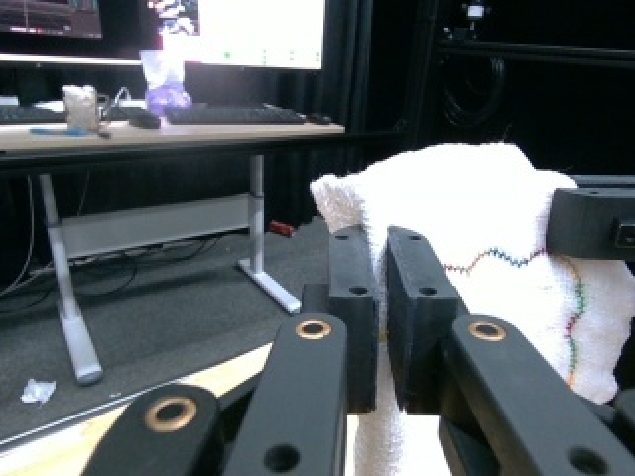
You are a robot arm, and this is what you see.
When you look at this picture and think about how far things are from the camera, which would you say is nearer, the spot at pixel 92,308 or the spot at pixel 586,80? The spot at pixel 586,80 sits closer.
Does the camera see the spot at pixel 268,199 from a shorter distance than the spot at pixel 203,290? Write 1 for yes and 0 for no. 0
Depth to the spot at pixel 586,20, please. Give it in feet. It's 3.4 ft away.
